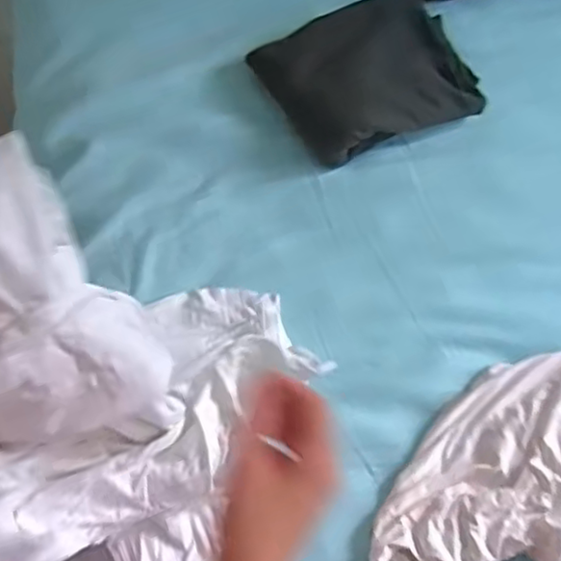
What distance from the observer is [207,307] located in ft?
2.484

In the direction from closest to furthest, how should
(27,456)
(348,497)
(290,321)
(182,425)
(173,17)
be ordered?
1. (27,456)
2. (182,425)
3. (348,497)
4. (290,321)
5. (173,17)

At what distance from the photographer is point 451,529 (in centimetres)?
66.1

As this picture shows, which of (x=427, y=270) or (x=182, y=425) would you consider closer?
(x=182, y=425)

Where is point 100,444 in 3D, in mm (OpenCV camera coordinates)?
(-162, 146, 609)

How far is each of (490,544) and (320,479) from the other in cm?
34.2

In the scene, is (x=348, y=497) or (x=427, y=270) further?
(x=427, y=270)

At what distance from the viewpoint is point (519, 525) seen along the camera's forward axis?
2.163 ft

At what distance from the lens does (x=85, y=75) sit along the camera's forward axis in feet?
2.988

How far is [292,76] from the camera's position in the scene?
84.6 cm

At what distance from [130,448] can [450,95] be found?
57.2 cm

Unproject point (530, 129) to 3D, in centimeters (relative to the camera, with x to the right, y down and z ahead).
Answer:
(33.8, -20.5, 87.8)

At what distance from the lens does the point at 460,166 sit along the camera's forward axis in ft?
2.784

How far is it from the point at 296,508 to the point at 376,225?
1.589 feet

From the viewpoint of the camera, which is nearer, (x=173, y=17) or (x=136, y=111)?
(x=136, y=111)

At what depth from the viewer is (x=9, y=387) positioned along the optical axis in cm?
38.3

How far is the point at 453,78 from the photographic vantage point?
0.833m

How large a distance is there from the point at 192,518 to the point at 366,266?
0.337 metres

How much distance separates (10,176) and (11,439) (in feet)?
0.566

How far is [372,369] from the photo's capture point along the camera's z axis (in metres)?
0.743

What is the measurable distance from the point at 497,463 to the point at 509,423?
4.4 centimetres

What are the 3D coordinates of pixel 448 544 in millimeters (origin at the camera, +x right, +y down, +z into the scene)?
(161, 251, 656)

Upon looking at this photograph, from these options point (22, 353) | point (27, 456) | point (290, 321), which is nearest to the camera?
point (22, 353)
